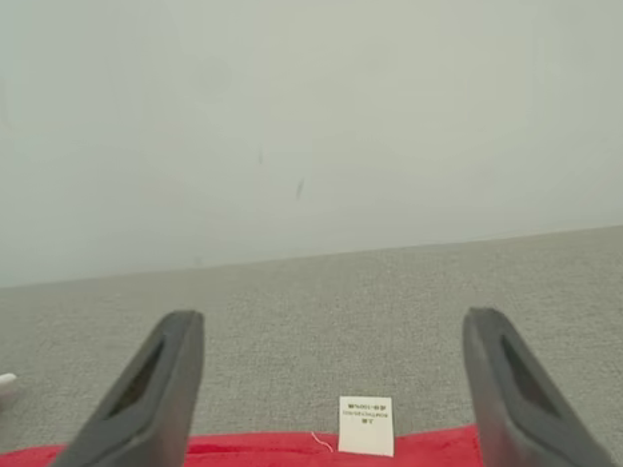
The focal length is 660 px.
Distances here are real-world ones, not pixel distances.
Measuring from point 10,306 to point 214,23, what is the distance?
0.289m

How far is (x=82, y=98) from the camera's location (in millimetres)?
623

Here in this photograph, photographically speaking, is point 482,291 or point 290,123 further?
point 290,123

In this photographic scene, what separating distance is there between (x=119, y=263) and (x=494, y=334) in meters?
0.642

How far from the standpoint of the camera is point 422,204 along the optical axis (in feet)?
2.107

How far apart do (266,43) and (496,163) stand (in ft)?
0.790

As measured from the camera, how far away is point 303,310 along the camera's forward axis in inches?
16.59

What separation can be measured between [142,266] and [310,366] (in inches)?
14.91

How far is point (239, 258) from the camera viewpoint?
2.244ft

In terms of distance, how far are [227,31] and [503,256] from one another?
0.313 metres

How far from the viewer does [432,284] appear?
0.431 metres

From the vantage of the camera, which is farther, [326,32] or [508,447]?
[326,32]

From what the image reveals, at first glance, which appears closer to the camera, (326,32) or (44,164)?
(326,32)

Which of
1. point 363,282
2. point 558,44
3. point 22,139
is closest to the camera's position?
point 363,282

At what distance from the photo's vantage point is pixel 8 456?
320mm

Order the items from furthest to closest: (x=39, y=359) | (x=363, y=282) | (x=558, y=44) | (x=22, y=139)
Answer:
1. (x=22, y=139)
2. (x=558, y=44)
3. (x=363, y=282)
4. (x=39, y=359)

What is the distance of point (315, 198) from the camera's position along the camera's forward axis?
649 millimetres

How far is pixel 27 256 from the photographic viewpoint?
2.302 ft

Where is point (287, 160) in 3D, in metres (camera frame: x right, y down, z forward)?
(-0.022, -0.070, 0.634)

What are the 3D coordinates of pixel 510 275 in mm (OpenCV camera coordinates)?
(133, 28, 429)

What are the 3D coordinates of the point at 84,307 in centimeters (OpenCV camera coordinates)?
(-16.0, 5.3, 47.3)

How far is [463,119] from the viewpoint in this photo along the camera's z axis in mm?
603

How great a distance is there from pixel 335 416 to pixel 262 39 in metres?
0.376
